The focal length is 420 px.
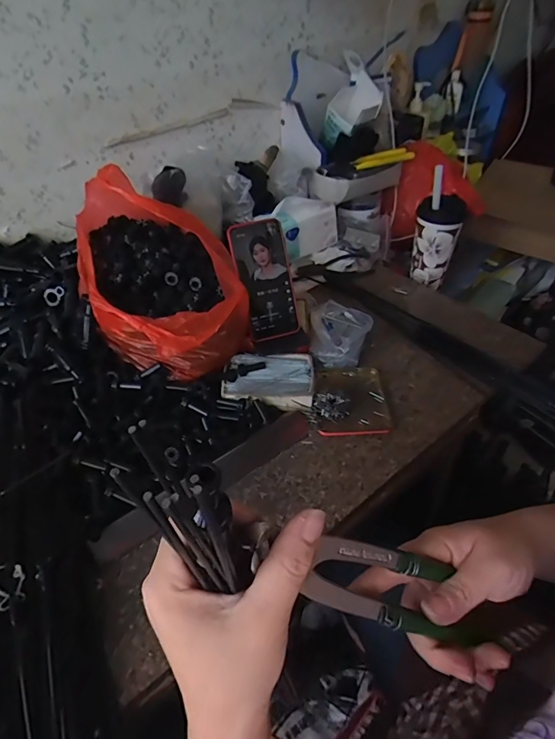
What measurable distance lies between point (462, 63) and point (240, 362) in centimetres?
129.6

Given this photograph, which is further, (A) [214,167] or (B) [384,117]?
(B) [384,117]

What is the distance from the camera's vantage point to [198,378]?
1.912 ft

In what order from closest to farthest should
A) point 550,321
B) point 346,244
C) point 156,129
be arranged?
point 156,129 → point 346,244 → point 550,321

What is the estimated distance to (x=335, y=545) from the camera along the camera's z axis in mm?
228

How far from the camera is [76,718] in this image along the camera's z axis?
351 millimetres

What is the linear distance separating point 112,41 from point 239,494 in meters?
0.704

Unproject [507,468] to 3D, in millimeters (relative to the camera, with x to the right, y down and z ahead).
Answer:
(665, 288, 1230)

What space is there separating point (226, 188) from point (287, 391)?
43.8cm

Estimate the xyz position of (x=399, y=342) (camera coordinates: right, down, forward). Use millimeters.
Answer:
(197, -44, 683)

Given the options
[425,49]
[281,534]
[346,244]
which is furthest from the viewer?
[425,49]

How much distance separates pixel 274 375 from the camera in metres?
0.612

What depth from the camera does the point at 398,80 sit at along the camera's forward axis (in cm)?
103.2

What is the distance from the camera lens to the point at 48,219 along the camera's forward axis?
2.405 ft

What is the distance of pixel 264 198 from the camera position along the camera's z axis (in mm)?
821

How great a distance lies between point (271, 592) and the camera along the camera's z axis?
19.3 centimetres

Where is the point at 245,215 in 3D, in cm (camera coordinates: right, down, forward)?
(-6.3, -30.0, 82.7)

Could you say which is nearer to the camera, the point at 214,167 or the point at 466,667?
the point at 466,667

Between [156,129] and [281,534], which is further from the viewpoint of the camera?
[156,129]

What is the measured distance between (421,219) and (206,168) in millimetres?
398

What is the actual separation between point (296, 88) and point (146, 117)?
328 millimetres

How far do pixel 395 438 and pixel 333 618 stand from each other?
2.432ft

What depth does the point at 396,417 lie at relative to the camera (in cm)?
58.2
